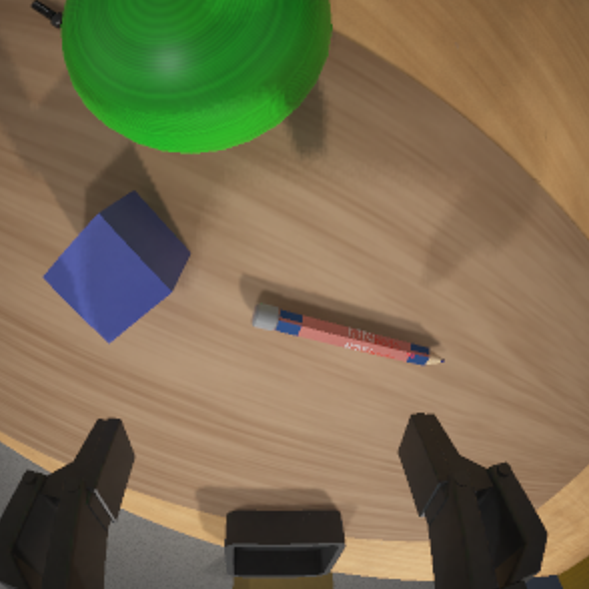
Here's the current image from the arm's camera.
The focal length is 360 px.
Project the fingertip-to-bolt vector onto the approach axis: how long is it, in cm? Leave out the unit.

5.3

Project the fingertip-to-pencil vector onto the approach axis: how long is it, in cm? Leave out the unit.

5.1

Project the fingertip-to-tray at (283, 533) vector onto the approach axis: how long is it, in cm? Leave out the unit.

4.2

Project the fingertip-to-cube vector onto the approach axis: how long is it, in cm? Leave out the unit.

2.5

Project the fingertip-to-point at (77, 269) vector onto the approach axis: how long is it, in cm? Leave out the unit.

2.5

Project the fingertip-to-point at (51, 77) vector onto the approach axis: how long is it, in cm? Leave out the unit.

5.9

